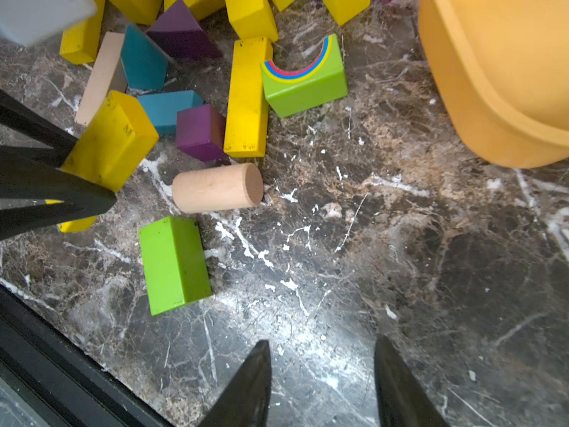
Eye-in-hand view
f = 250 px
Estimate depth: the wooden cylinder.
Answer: That's 173 mm.
